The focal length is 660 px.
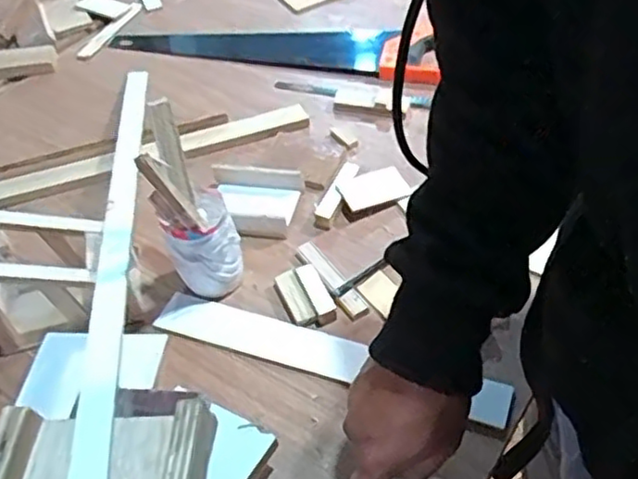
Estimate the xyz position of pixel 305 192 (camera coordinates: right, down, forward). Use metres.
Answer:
(-0.013, -0.052, 0.753)

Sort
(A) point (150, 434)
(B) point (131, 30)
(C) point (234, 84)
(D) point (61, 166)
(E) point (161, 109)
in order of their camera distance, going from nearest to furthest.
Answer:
(A) point (150, 434) → (E) point (161, 109) → (D) point (61, 166) → (C) point (234, 84) → (B) point (131, 30)

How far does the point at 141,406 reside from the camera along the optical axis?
496 mm

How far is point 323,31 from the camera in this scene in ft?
3.254

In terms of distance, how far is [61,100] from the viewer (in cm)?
91.7

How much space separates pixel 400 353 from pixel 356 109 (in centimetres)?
50.3

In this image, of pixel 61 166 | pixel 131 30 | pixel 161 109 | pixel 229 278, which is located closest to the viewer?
pixel 161 109

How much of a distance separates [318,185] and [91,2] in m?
0.529

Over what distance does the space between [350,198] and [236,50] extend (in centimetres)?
35.6

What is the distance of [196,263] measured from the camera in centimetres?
62.8

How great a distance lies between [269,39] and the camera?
38.55 inches

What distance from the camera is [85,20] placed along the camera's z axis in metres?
1.026

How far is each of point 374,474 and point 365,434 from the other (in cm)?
2.7

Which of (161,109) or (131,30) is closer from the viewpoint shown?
(161,109)

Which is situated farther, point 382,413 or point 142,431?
point 142,431

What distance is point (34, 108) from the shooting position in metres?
0.907

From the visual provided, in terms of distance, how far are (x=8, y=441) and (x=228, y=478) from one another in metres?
0.147

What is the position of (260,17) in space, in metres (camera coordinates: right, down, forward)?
(-0.083, -0.332, 1.030)

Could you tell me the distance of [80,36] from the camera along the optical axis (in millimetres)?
1007

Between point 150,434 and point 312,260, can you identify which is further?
point 312,260

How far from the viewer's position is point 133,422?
474 millimetres

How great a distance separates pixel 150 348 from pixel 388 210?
283 millimetres

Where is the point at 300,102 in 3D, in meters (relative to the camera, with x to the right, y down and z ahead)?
(-0.020, -0.173, 0.858)
